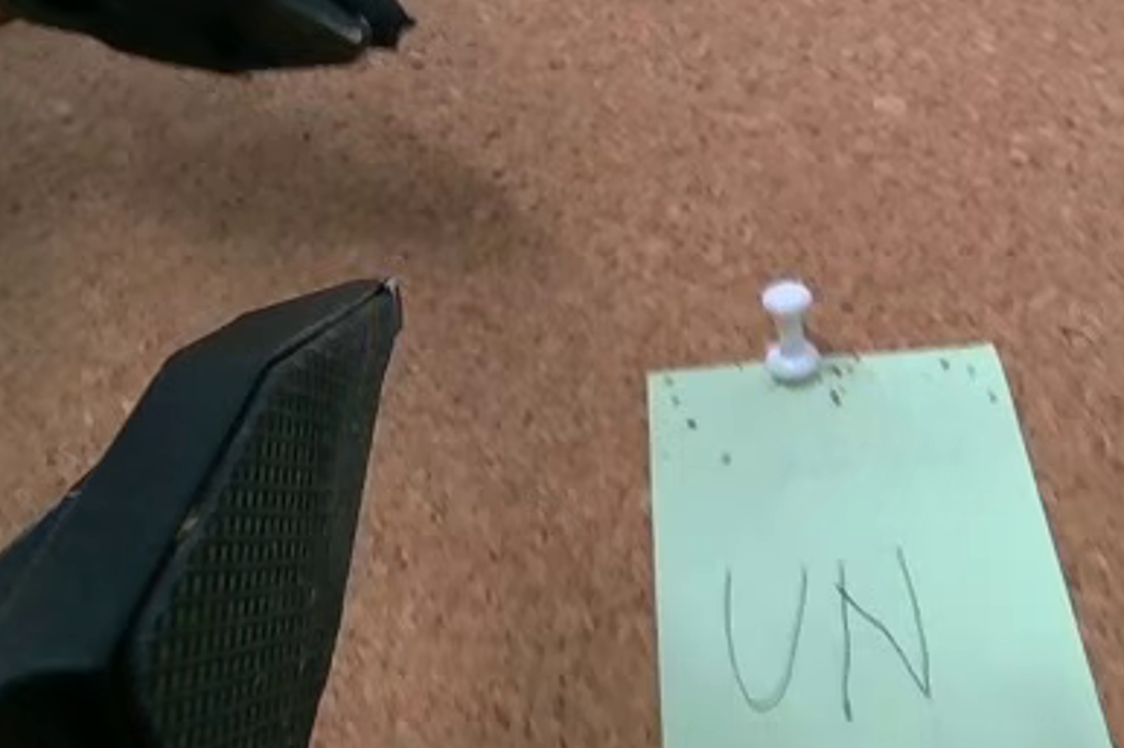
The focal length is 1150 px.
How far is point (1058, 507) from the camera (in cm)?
14.8
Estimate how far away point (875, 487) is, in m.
0.151
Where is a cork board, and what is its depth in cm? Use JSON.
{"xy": [761, 27], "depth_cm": 22.2}
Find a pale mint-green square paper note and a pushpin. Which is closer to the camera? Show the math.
Pale mint-green square paper note: at (883, 734), depth ≈ 12.9 cm
Pushpin: at (793, 362), depth ≈ 16.3 cm
Depths: 12.9 < 16.3
Closer: pale mint-green square paper note
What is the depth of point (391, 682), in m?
0.138
